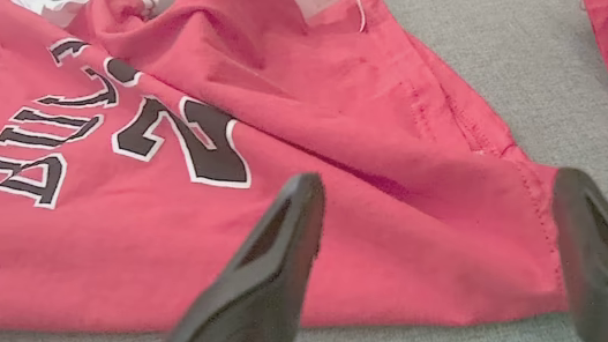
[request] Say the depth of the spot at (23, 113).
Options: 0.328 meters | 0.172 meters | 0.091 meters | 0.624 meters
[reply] 0.328 meters
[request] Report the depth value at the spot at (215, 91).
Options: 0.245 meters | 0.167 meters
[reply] 0.245 meters
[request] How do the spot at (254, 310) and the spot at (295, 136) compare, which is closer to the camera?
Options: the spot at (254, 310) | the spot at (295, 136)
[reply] the spot at (254, 310)
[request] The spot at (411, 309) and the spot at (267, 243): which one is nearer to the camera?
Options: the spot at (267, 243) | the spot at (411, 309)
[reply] the spot at (267, 243)
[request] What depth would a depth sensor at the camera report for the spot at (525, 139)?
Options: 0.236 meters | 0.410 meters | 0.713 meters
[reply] 0.236 meters
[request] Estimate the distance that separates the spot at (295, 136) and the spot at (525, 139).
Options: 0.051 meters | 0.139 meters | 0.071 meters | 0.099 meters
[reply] 0.099 meters
